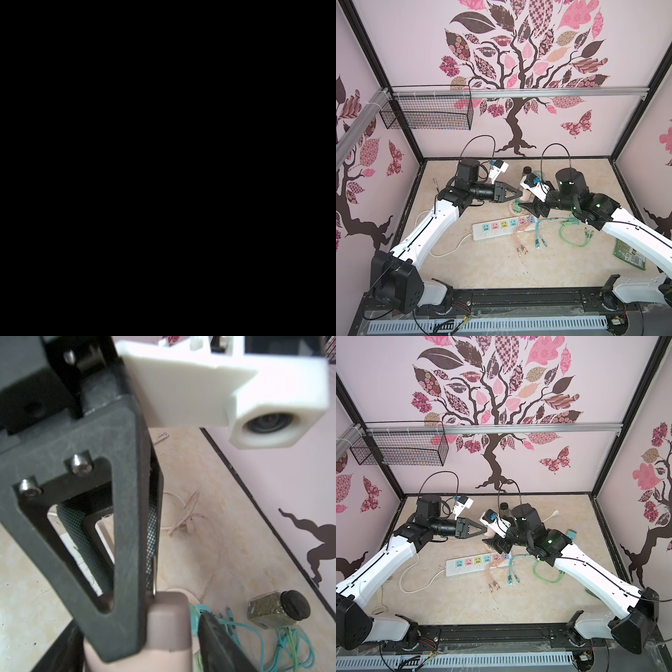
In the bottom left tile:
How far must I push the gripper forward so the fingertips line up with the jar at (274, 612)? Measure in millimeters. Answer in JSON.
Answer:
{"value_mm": 174}
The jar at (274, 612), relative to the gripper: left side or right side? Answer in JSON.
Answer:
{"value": "right"}
